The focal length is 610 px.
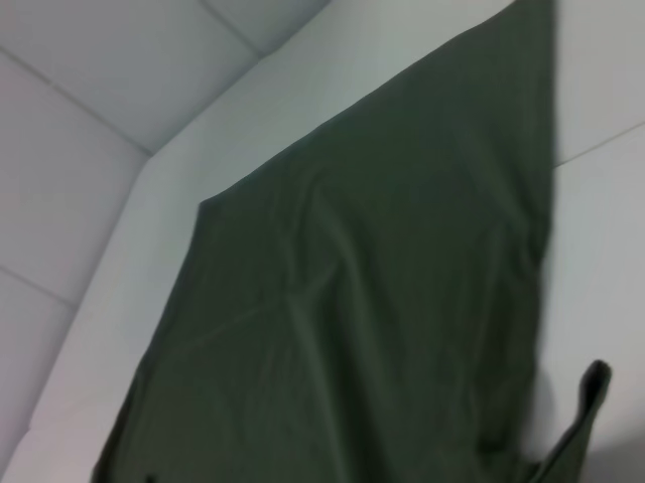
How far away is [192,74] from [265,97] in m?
0.239

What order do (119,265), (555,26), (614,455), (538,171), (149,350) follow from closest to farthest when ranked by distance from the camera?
(614,455) → (538,171) → (555,26) → (149,350) → (119,265)

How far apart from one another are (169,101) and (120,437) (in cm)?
69.3

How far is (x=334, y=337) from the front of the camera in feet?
1.503

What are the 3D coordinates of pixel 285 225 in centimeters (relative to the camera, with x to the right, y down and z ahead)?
(-4.4, -1.9, 62.7)

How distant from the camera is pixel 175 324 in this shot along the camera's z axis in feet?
2.292

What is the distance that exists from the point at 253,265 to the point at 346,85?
0.245 meters

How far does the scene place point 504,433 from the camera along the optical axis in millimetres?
313

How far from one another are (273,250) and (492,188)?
262 mm

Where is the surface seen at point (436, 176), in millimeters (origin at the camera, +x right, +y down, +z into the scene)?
(85, -53, 479)

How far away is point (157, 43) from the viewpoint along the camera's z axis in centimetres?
104.8

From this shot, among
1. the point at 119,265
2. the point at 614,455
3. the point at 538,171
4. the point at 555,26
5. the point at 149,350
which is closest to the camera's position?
the point at 614,455

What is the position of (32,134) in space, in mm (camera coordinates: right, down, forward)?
(-529, -197, 1104)

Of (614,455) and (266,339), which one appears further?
(266,339)

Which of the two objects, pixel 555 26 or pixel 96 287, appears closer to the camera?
pixel 555 26

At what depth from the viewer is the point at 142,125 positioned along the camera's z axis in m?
1.205

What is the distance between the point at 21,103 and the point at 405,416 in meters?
1.015

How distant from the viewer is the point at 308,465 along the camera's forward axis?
40.9 cm

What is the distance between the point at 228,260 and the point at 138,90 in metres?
0.591

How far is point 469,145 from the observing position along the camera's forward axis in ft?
1.544

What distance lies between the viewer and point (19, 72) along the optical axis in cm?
111.8

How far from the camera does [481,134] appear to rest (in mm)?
467

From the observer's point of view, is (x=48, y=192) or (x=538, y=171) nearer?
(x=538, y=171)
